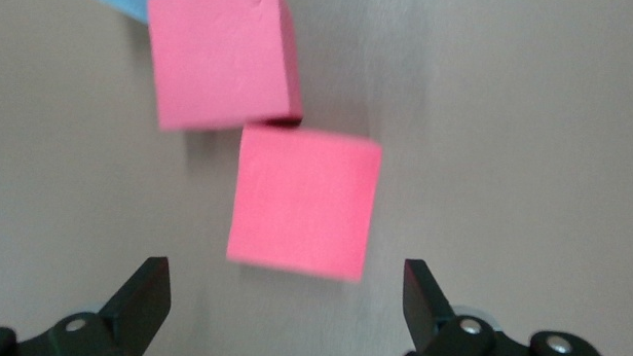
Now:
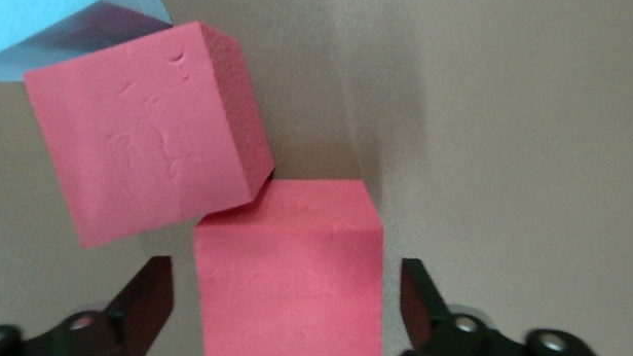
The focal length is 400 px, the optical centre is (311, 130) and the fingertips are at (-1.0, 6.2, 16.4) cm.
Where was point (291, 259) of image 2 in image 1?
[310, 164]
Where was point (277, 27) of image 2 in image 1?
[323, 9]
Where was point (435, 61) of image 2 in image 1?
[441, 54]
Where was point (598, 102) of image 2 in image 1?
[569, 107]
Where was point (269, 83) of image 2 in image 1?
[309, 52]
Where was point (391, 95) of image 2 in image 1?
[403, 75]
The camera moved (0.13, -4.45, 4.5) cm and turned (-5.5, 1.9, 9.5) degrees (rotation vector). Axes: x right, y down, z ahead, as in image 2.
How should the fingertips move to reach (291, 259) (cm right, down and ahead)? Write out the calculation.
In image 1: (310, 164)
Lens distortion: small
Without the rotation = (310, 164) rotated by (5.5, -1.9, -9.5) degrees = (299, 126)
Disparity in y = 126 − 259 = -133 px
Pixels from centre = 126 − 130 = -4 px
Depth = (focal length × move down − pixels from centre × move ahead) / disparity = (400 × (-4.45) − (-4) × 4.5) / (-133) = (-1780 − (-18)) / (-133) = -1762 / (-133) = 13.2 cm
Right of the camera = (x − centre x) × depth / focal length = (291 − 311) × 13.2 / 400 = -0.7 cm
Down from the camera = (y − centre y) × depth / focal length = (259 − 130) × 13.2 / 400 = 4.3 cm
From the fingertips = (right, down, depth) − fingertips = (-0.7, 4.3, 13.2) − (-1.0, 6.2, 16.4) = (0.3, -1.9, -3.2) cm
Between the fingers? no
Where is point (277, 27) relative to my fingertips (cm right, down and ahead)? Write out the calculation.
In image 1: (323, 9)
Lens distortion: small
Without the rotation = (323, 9) rotated by (5.5, -1.9, -9.5) degrees = (286, -33)
Disparity in y = -33 − 27 = -60 px
Pixels from centre = -33 − 130 = -163 px
Depth = (focal length × move down − pixels from centre × move ahead) / disparity = (400 × (-4.45) − (-163) × 4.5) / (-60) = (-1780 − (-733.5)) / (-60) = -1046.5 / (-60) = 17.4 cm
Right of the camera = (x − centre x) × depth / focal length = (277 − 311) × 17.4 / 400 = -1.5 cm
Down from the camera = (y − centre y) × depth / focal length = (27 − 130) × 17.4 / 400 = -4.5 cm
From the fingertips = (right, down, depth) − fingertips = (-1.5, -4.5, 17.4) − (-1.0, 6.2, 16.4) = (-0.5, -10.7, 1.0) cm
Between the fingers? no
